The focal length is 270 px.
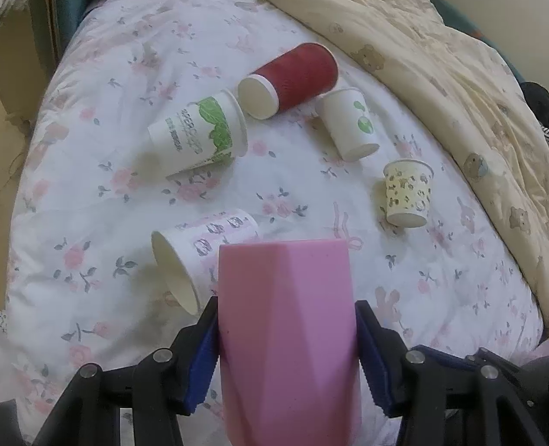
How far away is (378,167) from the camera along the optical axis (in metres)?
0.36

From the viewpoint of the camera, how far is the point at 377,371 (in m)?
0.07

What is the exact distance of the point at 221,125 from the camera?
222 mm

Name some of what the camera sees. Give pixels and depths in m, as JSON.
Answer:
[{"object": "cream quilt", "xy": [438, 66], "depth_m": 0.473}, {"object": "pink faceted cup", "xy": [286, 349], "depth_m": 0.078}]

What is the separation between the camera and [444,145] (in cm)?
41.8

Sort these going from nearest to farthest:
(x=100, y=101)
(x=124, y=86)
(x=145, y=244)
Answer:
(x=145, y=244) → (x=100, y=101) → (x=124, y=86)

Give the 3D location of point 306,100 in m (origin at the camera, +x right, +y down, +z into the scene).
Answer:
(0.042, -0.167, 0.334)

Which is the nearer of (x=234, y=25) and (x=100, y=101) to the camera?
(x=100, y=101)

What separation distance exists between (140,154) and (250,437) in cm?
26.2

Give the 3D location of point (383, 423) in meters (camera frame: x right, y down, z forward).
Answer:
(0.107, 0.200, 0.194)

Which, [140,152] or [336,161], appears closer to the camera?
[140,152]

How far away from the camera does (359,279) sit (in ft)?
0.89

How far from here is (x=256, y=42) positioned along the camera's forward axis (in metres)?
0.38

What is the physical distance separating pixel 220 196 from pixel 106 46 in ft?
1.02

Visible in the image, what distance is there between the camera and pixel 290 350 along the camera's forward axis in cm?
7.8

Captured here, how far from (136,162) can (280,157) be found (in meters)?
0.16

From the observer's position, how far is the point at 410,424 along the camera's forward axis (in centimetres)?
4.4

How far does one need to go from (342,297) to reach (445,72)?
2.243ft
